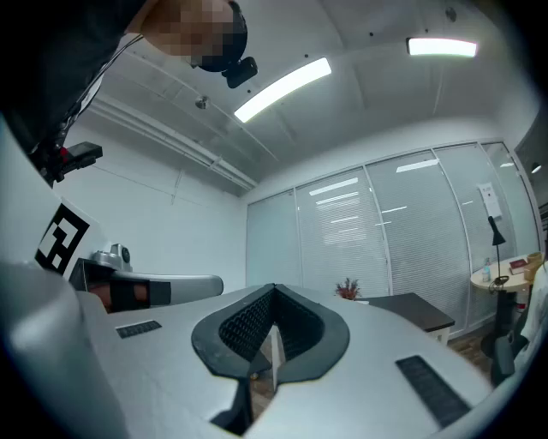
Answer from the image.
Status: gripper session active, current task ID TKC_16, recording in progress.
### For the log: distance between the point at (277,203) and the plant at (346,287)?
152 cm

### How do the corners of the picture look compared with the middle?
Dark, with black vignetting

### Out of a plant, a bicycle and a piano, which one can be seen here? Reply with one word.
Plant

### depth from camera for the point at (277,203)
209 cm

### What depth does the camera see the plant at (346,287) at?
94 cm

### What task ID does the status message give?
TKC_16

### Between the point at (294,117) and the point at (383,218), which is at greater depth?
the point at (294,117)

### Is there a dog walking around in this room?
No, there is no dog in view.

